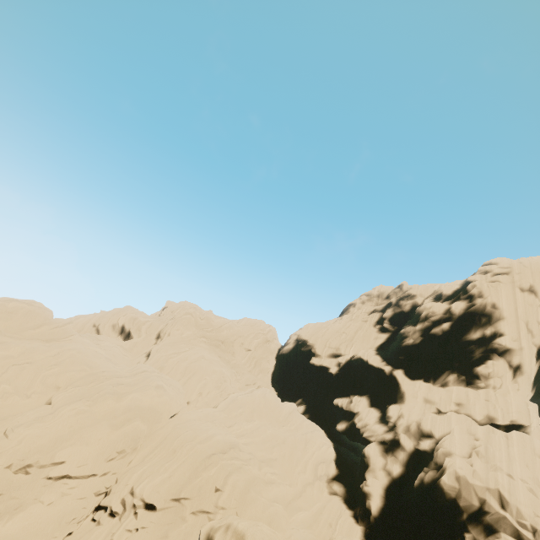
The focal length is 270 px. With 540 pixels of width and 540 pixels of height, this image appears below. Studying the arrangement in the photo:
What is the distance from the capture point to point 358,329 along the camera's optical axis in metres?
45.5

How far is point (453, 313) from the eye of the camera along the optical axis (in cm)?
3114

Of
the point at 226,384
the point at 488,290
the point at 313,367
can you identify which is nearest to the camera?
the point at 488,290

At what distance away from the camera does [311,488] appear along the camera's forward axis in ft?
88.5

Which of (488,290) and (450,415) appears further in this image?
(488,290)

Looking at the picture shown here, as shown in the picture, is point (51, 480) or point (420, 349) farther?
point (420, 349)

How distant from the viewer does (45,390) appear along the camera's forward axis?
2309 cm

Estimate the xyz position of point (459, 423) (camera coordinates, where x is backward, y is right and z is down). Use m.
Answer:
(-24.20, 16.98, 13.73)

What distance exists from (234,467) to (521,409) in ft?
83.0

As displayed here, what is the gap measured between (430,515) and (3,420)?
3338 centimetres

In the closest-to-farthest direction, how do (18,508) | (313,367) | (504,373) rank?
(18,508), (504,373), (313,367)

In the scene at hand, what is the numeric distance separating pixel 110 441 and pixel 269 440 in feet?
51.2

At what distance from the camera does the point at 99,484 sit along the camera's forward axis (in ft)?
64.2

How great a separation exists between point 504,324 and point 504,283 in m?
5.25

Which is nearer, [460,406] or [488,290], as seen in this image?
[460,406]

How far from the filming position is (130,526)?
18.2 metres

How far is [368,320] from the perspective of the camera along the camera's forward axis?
47062 mm

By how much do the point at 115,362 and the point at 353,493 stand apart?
29427mm

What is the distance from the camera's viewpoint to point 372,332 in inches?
1731

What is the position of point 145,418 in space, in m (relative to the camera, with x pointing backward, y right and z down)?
(-23.11, -10.65, 12.67)

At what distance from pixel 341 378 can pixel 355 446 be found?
819 cm

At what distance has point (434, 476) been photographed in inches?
845

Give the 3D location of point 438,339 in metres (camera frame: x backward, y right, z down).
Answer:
(-31.31, 19.52, 8.07)
